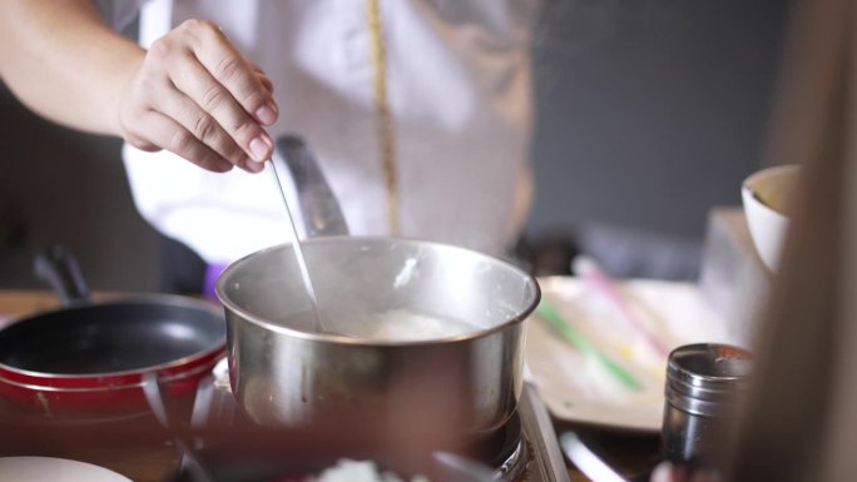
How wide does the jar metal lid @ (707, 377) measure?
Roughly 2.0 inches.
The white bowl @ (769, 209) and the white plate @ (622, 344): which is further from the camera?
The farther one is the white plate.
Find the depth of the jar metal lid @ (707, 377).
Maybe 28.0 inches.
